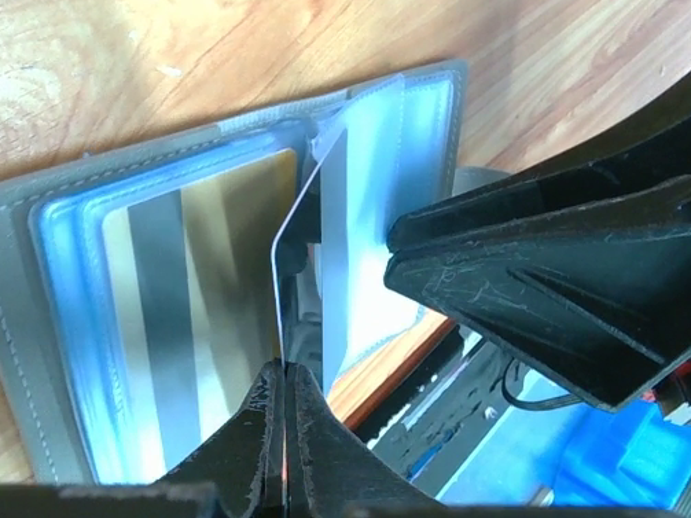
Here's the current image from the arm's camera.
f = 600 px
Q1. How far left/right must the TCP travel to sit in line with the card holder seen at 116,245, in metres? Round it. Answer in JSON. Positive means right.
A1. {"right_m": -0.03}

